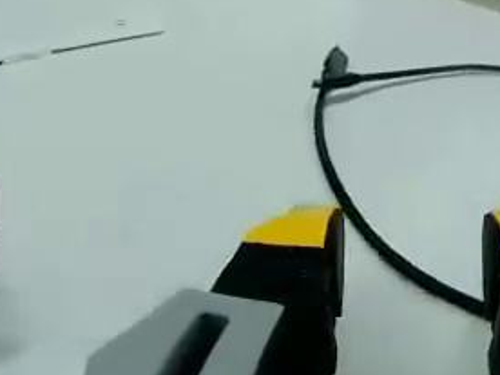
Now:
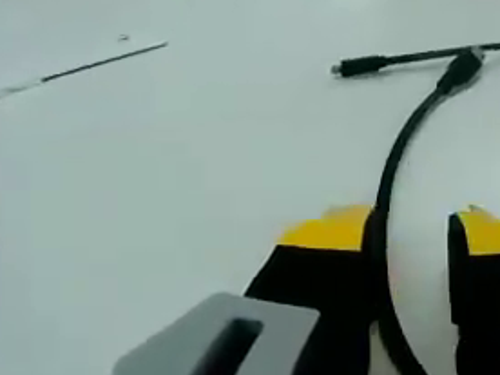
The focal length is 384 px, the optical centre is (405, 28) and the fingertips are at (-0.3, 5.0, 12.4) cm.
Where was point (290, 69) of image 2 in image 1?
[271, 72]
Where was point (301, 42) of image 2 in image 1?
[283, 48]
